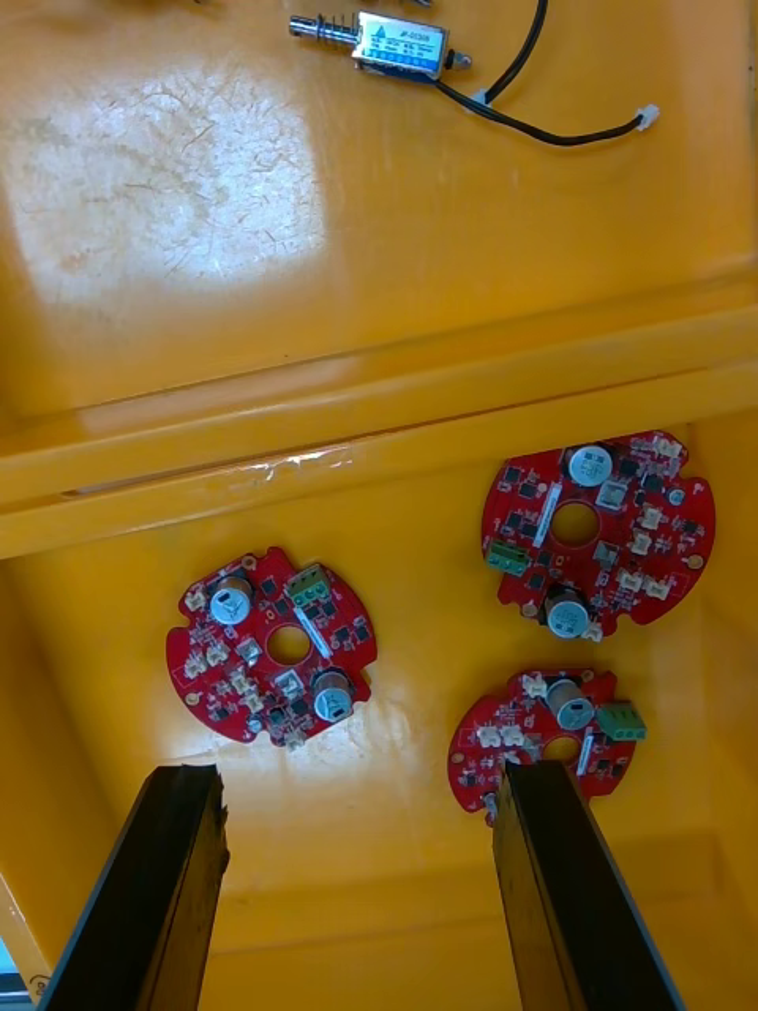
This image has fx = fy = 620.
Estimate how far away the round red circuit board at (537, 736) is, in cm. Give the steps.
Real size: about 7.1 cm
Endpoints: (451, 749), (601, 728)
Apparent size = sqrt((601 - 451)^2 + (749 - 728)^2) = 151 px
Depth = focal length * real size / apparent size = 620 * 7.1 / 151 = 29.2 cm
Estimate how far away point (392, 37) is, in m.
0.200
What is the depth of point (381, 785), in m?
0.308
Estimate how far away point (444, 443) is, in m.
0.190
